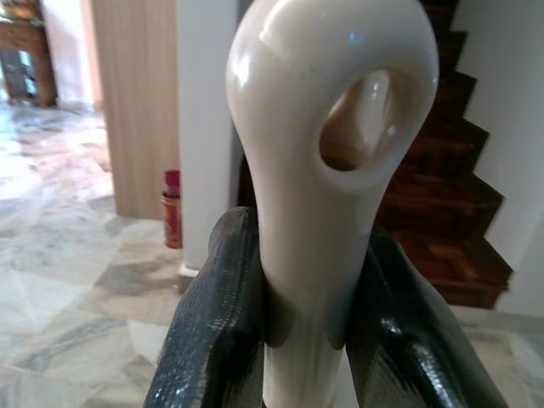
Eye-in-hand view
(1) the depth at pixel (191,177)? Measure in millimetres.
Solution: Somewhere near 986 mm.
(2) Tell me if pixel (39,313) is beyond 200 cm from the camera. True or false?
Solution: False.
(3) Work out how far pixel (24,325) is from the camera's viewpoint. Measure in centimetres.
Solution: Its depth is about 99.5 cm.
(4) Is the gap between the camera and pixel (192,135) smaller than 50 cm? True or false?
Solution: False.
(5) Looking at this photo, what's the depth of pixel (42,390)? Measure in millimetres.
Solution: The camera is 850 mm from pixel (42,390).
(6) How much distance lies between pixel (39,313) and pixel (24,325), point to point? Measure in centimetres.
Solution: It comes to 5.1 cm.
